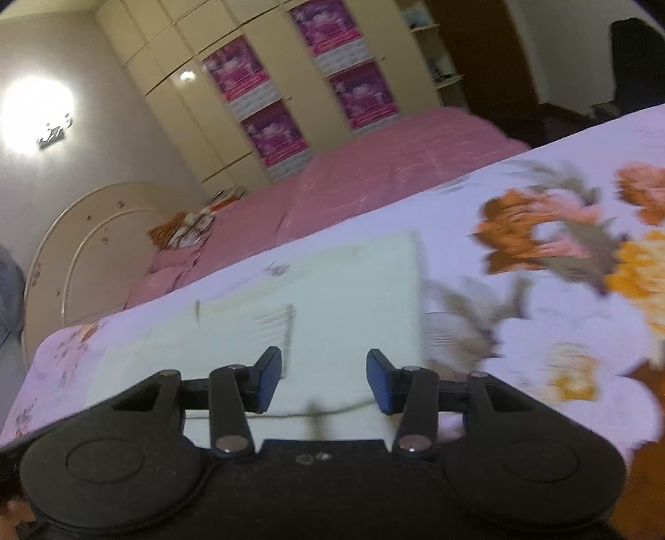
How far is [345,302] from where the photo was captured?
264 mm

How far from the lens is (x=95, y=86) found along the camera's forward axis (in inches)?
55.56

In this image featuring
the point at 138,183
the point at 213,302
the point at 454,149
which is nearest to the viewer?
the point at 213,302

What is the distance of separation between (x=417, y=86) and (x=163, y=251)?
211.7 centimetres

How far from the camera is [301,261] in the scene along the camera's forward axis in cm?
34.4

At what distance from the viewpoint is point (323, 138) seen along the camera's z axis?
7.226 ft

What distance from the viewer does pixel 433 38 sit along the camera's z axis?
6.328 ft

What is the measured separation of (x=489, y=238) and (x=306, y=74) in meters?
2.234

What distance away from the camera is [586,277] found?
0.513 ft

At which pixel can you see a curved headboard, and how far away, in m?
(83, 249), 1.225 m

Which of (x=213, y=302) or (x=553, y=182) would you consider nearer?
(x=553, y=182)

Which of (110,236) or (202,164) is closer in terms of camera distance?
(110,236)

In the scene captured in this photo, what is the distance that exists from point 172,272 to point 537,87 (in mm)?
3509

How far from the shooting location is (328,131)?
217.0 centimetres

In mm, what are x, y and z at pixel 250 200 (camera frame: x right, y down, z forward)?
(-482, -530, 1890)

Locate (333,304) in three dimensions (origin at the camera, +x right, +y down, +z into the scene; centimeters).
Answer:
(0.7, 1.8, 27.0)

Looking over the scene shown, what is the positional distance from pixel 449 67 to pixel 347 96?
3.595 ft

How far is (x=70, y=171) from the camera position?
1.236 meters
